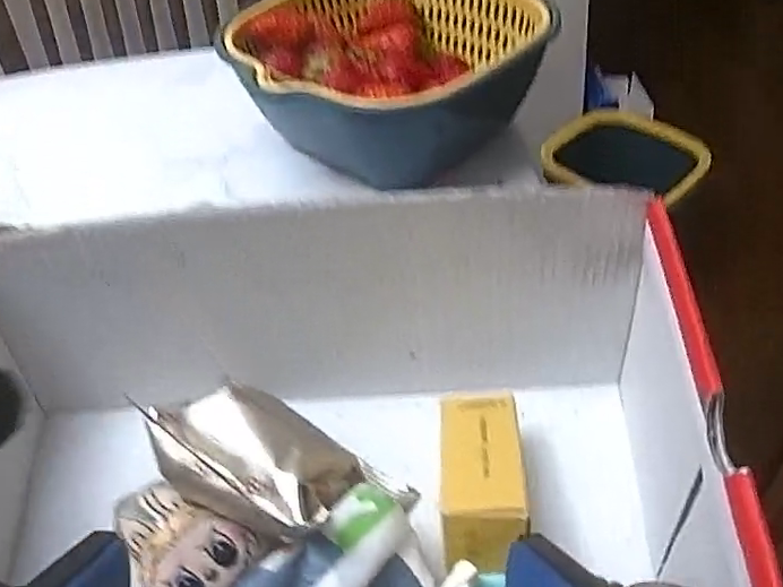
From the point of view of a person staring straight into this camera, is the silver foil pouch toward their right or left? Right.
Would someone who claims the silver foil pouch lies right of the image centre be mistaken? Yes.
